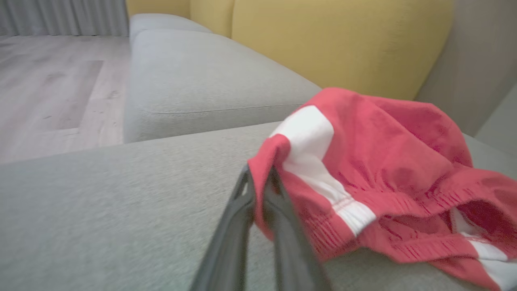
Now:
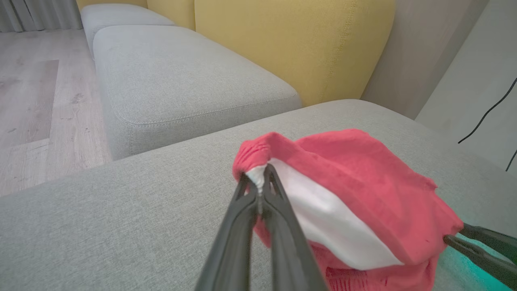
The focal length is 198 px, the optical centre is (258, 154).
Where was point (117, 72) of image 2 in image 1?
[145, 64]
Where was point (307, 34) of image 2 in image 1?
[349, 37]
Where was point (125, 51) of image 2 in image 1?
[158, 47]
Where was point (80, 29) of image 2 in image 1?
[128, 36]
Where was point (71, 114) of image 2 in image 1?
[104, 108]
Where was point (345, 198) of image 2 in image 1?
moved
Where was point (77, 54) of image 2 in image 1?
[121, 57]
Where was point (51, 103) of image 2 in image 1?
[88, 96]
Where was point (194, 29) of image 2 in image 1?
[230, 37]
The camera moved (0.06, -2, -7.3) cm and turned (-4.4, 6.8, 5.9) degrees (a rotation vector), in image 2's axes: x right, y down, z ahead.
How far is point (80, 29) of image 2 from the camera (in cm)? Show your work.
In image 1: (128, 36)
Lens distortion: too large to triangulate
Estimated depth ≈ 231.2 cm
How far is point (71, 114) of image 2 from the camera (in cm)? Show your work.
In image 1: (104, 108)
Lens distortion: too large to triangulate
Estimated depth ≈ 96.6 cm
